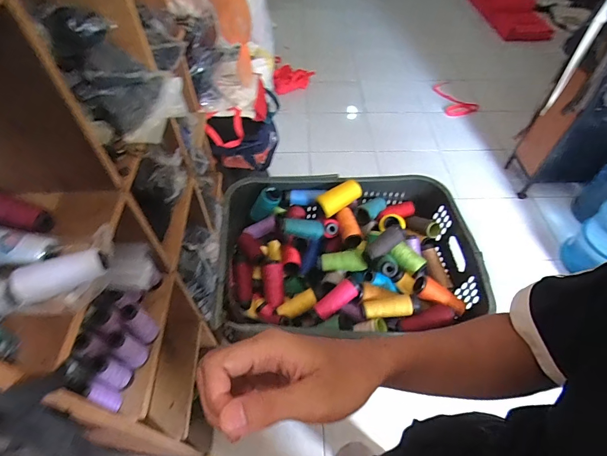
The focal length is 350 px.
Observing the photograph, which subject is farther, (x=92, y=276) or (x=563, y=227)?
(x=563, y=227)

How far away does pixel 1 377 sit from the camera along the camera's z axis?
0.402 meters

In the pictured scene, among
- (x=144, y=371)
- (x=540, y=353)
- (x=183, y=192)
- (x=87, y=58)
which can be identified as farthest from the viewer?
(x=183, y=192)

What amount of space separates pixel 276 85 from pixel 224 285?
197.8 centimetres

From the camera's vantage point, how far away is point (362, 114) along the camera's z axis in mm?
2378

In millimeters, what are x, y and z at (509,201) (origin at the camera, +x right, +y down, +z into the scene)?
(1072, -139, 1809)

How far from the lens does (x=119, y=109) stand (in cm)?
70.3

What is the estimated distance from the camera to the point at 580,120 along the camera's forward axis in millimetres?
1450

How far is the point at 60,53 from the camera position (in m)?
0.630

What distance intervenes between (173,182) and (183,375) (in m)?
0.548

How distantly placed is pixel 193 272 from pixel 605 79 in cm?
165.0

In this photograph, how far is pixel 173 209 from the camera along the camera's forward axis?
945 millimetres

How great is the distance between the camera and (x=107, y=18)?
0.682 metres

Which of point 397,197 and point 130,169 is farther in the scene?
point 397,197

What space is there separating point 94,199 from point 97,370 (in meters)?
0.303

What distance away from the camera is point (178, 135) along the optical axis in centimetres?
95.6

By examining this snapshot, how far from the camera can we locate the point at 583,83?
143.6 centimetres

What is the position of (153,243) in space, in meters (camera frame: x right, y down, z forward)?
(-0.334, 0.035, 0.773)

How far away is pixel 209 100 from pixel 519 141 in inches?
58.86

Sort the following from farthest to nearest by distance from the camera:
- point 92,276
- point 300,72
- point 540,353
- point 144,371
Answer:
point 300,72 → point 144,371 → point 92,276 → point 540,353

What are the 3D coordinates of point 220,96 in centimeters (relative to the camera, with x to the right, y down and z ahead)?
(-30.9, -48.6, 128.8)

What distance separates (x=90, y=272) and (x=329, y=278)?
456 millimetres

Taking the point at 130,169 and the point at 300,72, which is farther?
the point at 300,72
